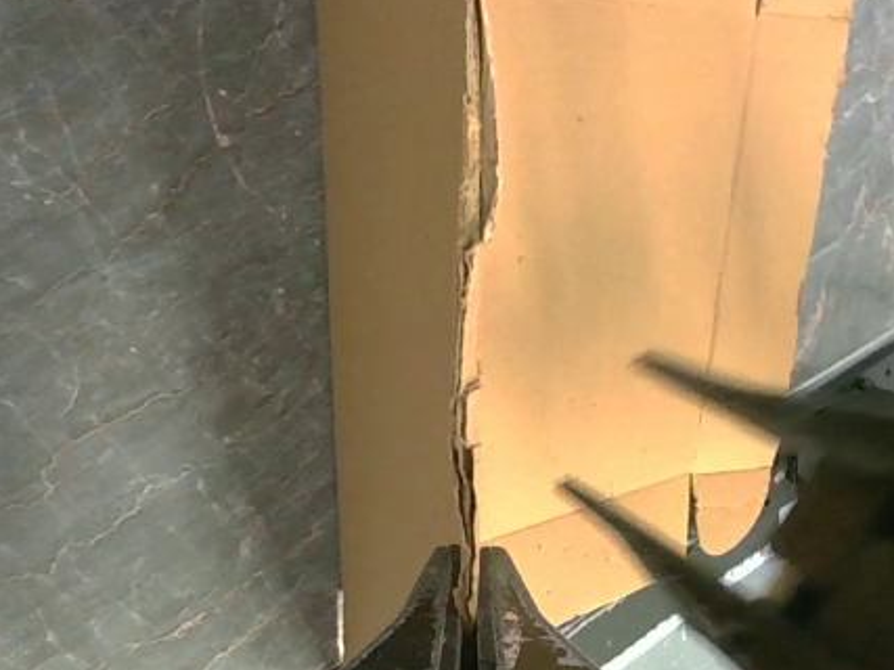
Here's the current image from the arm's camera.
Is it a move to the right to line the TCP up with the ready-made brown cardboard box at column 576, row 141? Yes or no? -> yes
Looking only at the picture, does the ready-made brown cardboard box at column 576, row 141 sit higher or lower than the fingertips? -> higher
